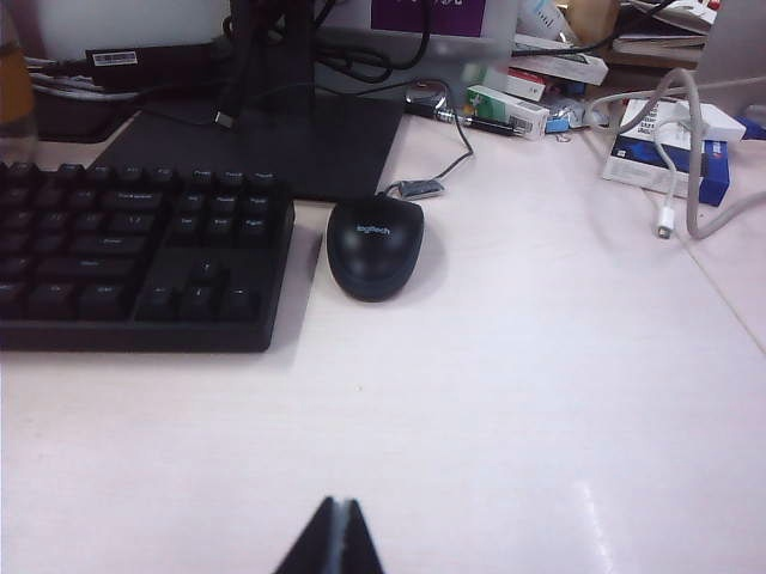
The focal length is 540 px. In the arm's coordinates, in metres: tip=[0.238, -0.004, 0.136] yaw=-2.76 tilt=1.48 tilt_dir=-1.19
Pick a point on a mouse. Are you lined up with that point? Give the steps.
Mouse: pixel (374, 245)
Where the gripper would land, going straight down: below the image
Gap right in the image ~ -0.003 m
Gap up in the image ~ 0.223 m
Image right, in the arm's axes = (cos(yaw), sin(yaw)) = (cos(-2.76), sin(-2.76)) = (-0.928, -0.372)
Image up, in the arm's axes = (-sin(yaw), cos(yaw)) = (0.372, -0.928)
Move = gap right * image right + gap up * image up = -0.003 * (-0.928, -0.372) + 0.223 * (0.372, -0.928) = (0.086, -0.206) m
New position = tip + move = (0.238, -0.004) + (0.086, -0.206) = (0.324, -0.210) m
Length of the move = sqrt(0.086**2 + (-0.206)**2) = 0.223 m
Lined up (within 0.02 m)? 0.223 >= 0.02, so no
